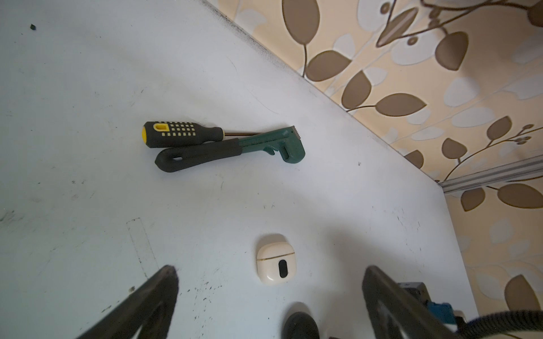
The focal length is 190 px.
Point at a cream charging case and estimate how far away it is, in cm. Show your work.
Position in the image: (276, 258)
Edges: (257, 266), (295, 260)
Apparent size = sqrt((295 - 257)^2 + (266 - 260)^2) = 38 px
True size: about 5.0 cm
Distance = focal length * true size / apparent size = 190 * 5.0 / 38 = 25.0 cm
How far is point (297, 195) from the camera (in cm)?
31.5
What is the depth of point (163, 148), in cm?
22.7
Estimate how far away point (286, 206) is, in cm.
29.6
